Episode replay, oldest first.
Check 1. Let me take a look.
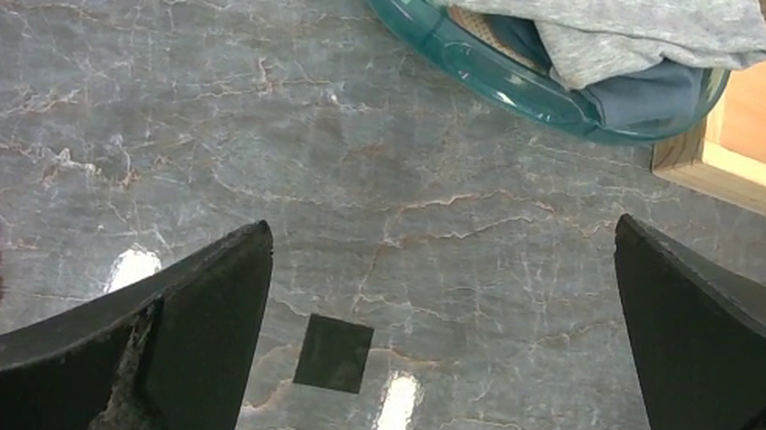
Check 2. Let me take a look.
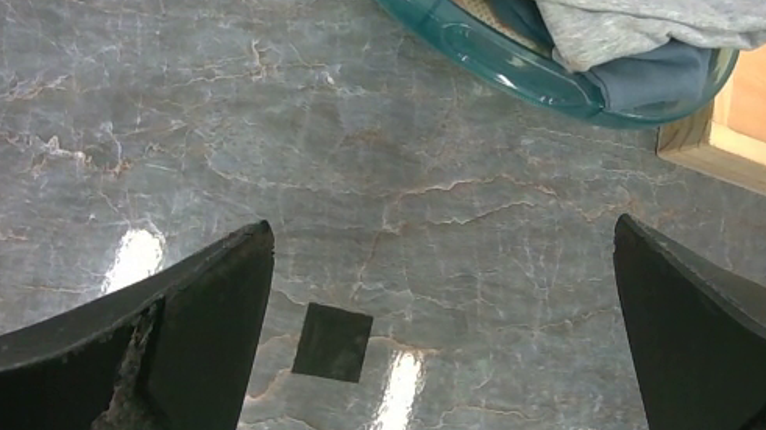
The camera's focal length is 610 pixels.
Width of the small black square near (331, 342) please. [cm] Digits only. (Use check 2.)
3.7
